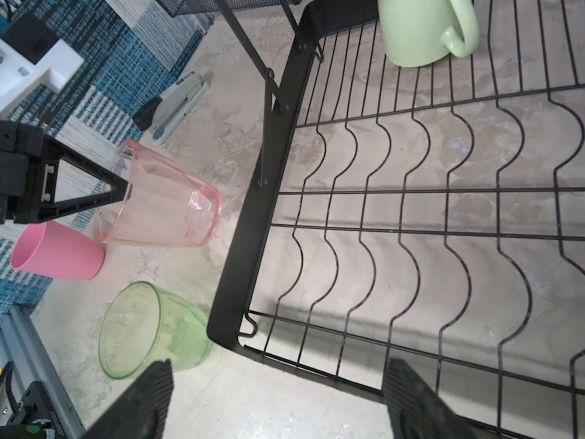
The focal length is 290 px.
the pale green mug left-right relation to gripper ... Right
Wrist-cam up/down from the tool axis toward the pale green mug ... Up
